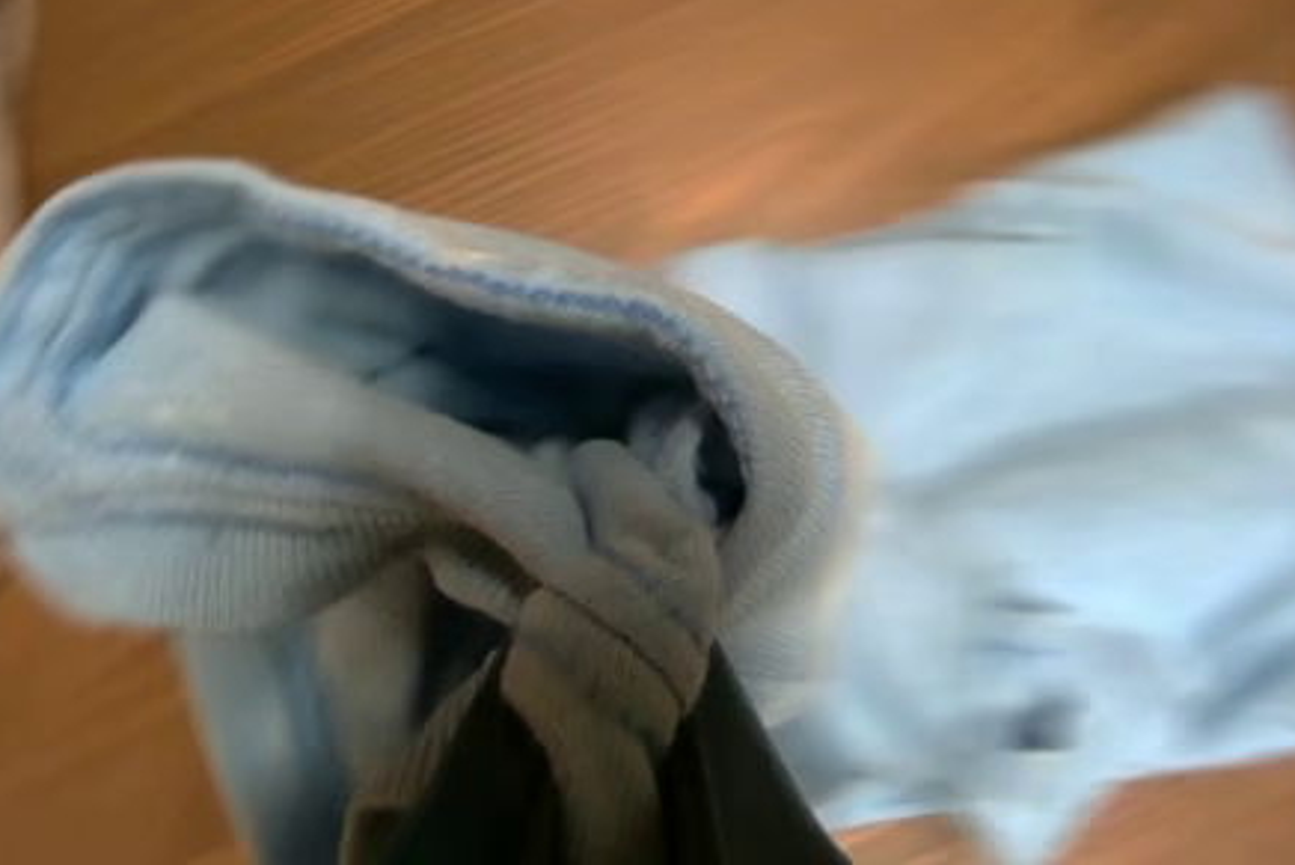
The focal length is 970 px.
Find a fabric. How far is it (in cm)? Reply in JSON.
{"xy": [1171, 578], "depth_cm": 26.6}
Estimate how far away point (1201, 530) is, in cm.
26.8
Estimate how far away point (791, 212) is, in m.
0.298
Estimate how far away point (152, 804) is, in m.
0.268
